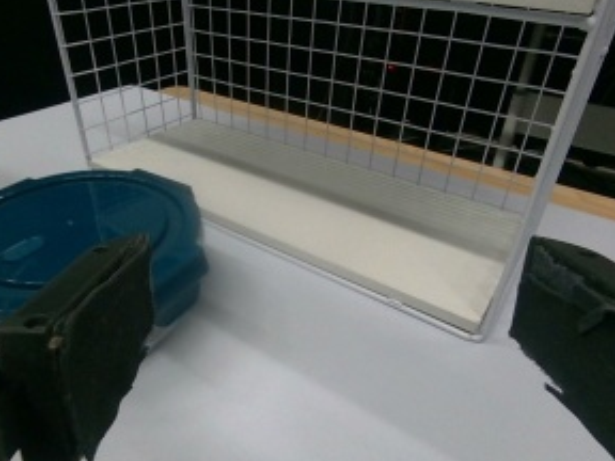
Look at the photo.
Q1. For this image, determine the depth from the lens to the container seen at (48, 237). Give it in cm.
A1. 27.7 cm

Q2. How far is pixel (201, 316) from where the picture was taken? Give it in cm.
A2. 30.2 cm

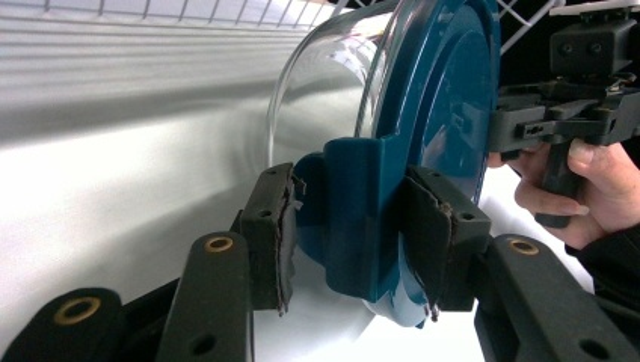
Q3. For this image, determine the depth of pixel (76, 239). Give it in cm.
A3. 11.4 cm

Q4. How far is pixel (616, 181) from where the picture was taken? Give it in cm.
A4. 22.8 cm

